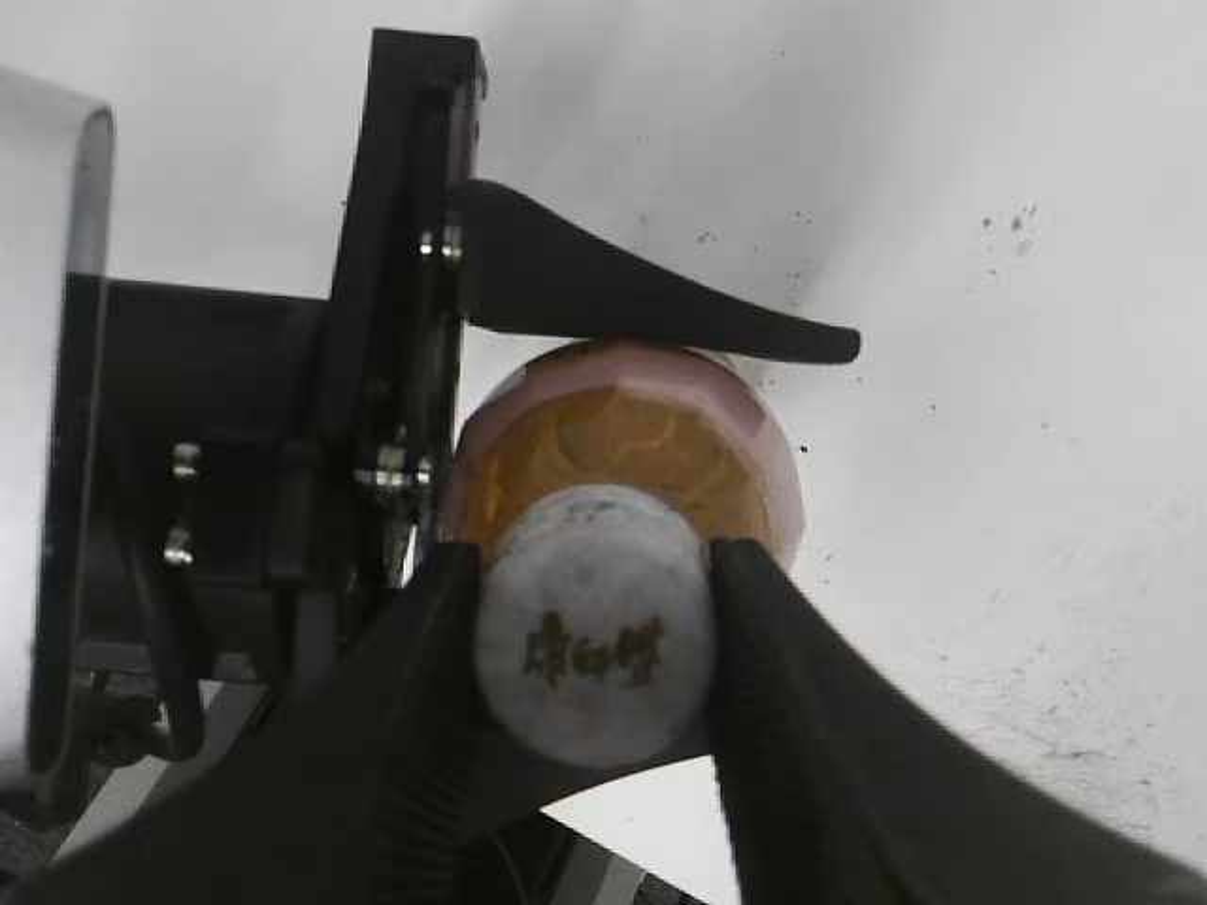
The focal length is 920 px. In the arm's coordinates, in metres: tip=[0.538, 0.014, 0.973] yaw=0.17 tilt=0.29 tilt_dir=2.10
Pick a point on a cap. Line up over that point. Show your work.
Cap: pixel (591, 625)
Going straight down, the gripper lands at: (599, 611)
Error right in the image: about 0.000 m
Error up in the image: about 0.007 m
Image right, in the arm's axes = (cos(yaw), sin(yaw)) = (cos(0.17), sin(0.17)) = (0.986, 0.169)
Image up, in the arm's axes = (-sin(yaw), cos(yaw)) = (-0.169, 0.986)
Move = error right * image right + error up * image up = 0.000 * (0.986, 0.169) + 0.007 * (-0.169, 0.986) = (-0.001, 0.007) m
New position = tip + move = (0.538, 0.014) + (-0.001, 0.007) = (0.537, 0.021) m
Distance to move = sqrt((-0.001)^2 + 0.007^2) = 0.007 m
Lined up before moving (within 0.02 m)? 0.007 < 0.02, so yes
